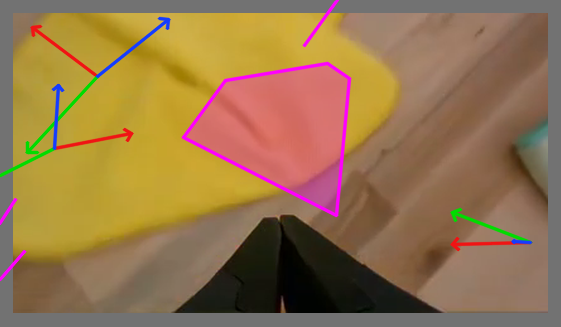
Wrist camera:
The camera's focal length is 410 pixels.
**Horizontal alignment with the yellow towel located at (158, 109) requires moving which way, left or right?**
Left

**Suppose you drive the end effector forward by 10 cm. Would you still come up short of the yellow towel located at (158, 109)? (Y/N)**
Y

